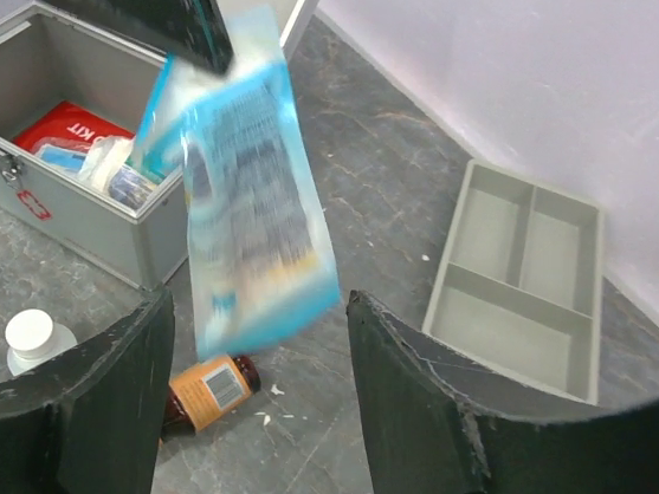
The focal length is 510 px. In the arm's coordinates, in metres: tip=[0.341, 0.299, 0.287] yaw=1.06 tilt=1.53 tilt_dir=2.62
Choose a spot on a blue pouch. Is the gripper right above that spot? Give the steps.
Blue pouch: at (221, 125)
Going straight down, the gripper lands at: (221, 490)
Gap right in the image ≈ -0.015 m
Gap up in the image ≈ 0.099 m
Image right, in the arm's axes = (cos(yaw), sin(yaw)) = (cos(1.06), sin(1.06)) = (0.489, 0.872)
Image up, in the arm's axes = (-sin(yaw), cos(yaw)) = (-0.872, 0.489)
Move = gap right × image right + gap up × image up = -0.015 × (0.489, 0.872) + 0.099 × (-0.872, 0.489) = (-0.094, 0.035) m
Goal = tip + move = (0.341, 0.299) + (-0.094, 0.035) = (0.247, 0.334) m
Length of the move = √((-0.094)² + 0.035²) = 0.100 m
Lined up (within 0.02 m)? 0.100 ≥ 0.02, so no
